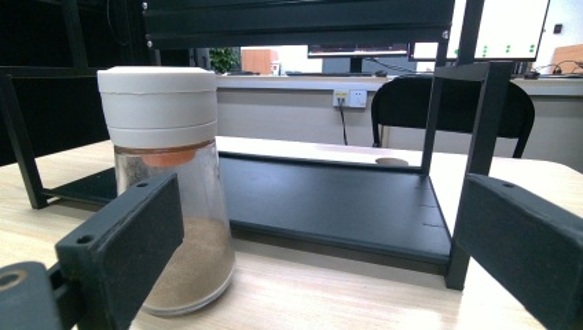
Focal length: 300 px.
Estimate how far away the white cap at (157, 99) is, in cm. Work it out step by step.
Real size ≈ 4.4 cm
Edge pixels: (157, 66), (157, 147)
Apparent size = 147 - 66 = 81 px
Distance from the camera = focal length × real size / apparent size = 300 × 4.4 / 81 = 16.3 cm
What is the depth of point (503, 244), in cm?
7.9
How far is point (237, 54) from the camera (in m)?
4.059
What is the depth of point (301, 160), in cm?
48.3
